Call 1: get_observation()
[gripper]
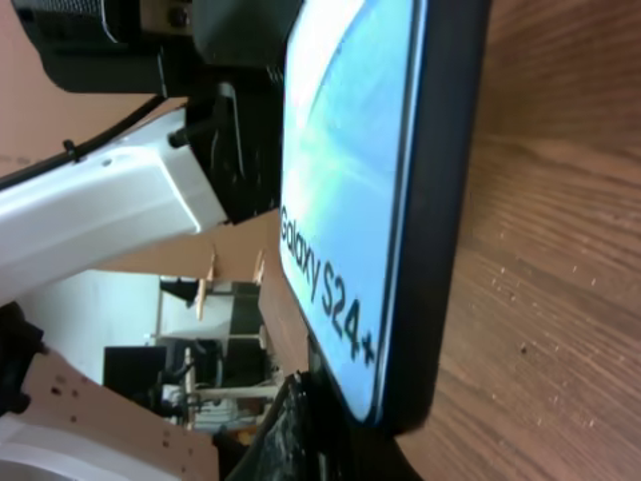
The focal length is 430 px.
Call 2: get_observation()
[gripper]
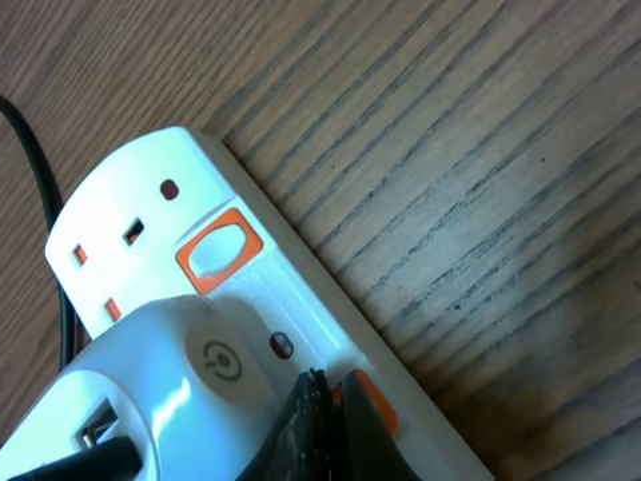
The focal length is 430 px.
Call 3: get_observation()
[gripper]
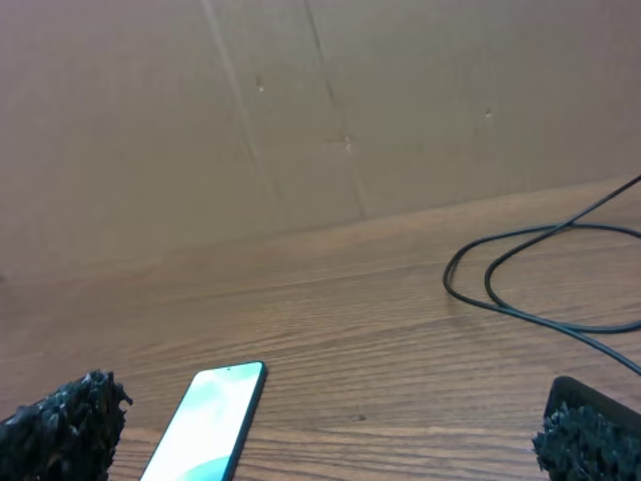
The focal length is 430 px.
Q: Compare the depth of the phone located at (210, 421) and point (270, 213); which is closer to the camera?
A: Going with the phone located at (210, 421).
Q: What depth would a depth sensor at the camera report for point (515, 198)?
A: It's about 22.2 in away.
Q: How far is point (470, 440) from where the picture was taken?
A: It's about 11.0 in away.
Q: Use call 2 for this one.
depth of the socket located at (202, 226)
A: It's 4.7 in away.
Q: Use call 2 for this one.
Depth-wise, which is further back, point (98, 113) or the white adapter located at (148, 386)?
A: Probably point (98, 113).
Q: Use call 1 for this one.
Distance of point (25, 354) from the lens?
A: About 12.2 in from the camera.
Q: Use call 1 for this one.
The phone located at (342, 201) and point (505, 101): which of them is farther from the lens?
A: Probably point (505, 101).
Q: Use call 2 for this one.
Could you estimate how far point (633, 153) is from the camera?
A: Roughly 3.8 in from the viewpoint.
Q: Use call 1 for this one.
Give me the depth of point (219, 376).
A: I'd estimate 155.6 in.
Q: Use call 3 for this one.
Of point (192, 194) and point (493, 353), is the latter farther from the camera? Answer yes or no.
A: no
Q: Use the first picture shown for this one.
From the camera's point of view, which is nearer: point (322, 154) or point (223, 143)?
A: Should be point (322, 154).
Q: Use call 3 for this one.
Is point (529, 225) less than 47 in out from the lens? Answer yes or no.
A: yes
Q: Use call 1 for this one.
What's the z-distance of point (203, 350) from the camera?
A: Approximately 156.7 in.
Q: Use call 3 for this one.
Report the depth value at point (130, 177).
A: Roughly 29.6 in.
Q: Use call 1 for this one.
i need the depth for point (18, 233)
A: That's 9.0 in.
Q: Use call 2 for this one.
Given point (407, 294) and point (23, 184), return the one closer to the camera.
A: Point (407, 294), by the look of it.
